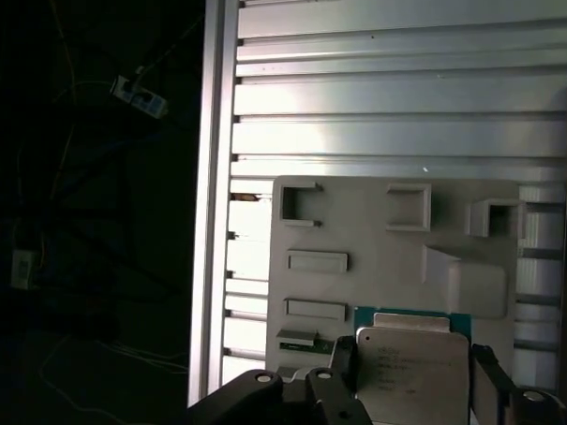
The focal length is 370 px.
depth to point (267, 98):
37.0 cm
the small flat square cpu at (414, 390) depth from viewpoint:
15.0 cm
the grey moulded holder plate at (394, 256) vs point (429, 318) depth delta:
17.0 cm
point (559, 206) distance to camera:
31.1 cm
